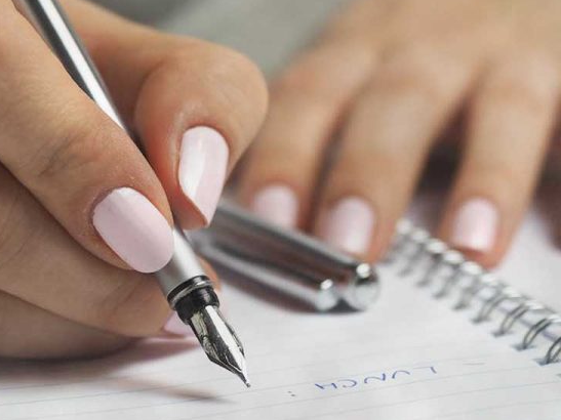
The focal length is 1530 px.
Side to side, the width of the pen nib located at column 219, row 341 is about 0.6 cm.
From where the picture was taken, the fountain pen located at column 75, row 59 is about 28.5 cm away.
The camera is separated from the pen nib located at column 219, row 341 by 26.2 cm.
Between the fountain pen located at column 75, row 59 and the pen nib located at column 219, row 341, the distance is 6.0 cm.
